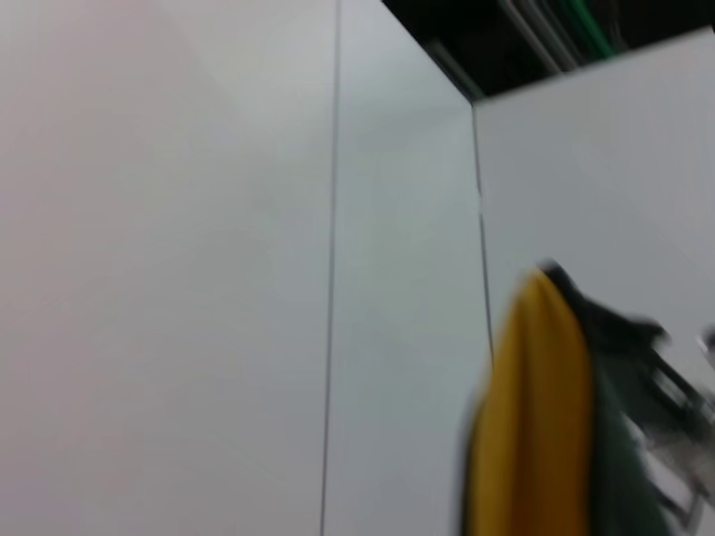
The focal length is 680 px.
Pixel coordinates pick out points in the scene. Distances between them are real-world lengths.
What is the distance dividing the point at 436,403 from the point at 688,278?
1.278 ft

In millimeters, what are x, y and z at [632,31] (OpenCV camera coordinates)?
(1263, -1072, 3072)

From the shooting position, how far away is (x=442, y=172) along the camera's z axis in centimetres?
105.9

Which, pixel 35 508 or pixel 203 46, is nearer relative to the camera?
pixel 35 508

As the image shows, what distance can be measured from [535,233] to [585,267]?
0.101 metres

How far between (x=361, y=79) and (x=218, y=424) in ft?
1.701

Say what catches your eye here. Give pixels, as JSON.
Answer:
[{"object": "towel", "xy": [620, 468]}]

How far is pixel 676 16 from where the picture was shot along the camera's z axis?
3025mm

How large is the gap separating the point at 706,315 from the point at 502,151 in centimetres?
43.1

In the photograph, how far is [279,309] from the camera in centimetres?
66.4

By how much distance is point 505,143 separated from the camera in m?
1.171

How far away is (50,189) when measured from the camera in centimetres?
49.2

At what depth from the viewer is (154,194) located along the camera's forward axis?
0.566 metres

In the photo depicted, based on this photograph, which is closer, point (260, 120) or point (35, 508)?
point (35, 508)

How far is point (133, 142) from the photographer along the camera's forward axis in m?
0.560

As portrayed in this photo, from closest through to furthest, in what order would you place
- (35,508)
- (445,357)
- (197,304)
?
(35,508) → (197,304) → (445,357)

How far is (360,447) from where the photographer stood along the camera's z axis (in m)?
0.725

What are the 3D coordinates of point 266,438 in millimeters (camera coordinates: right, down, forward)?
(-75, 151, 614)
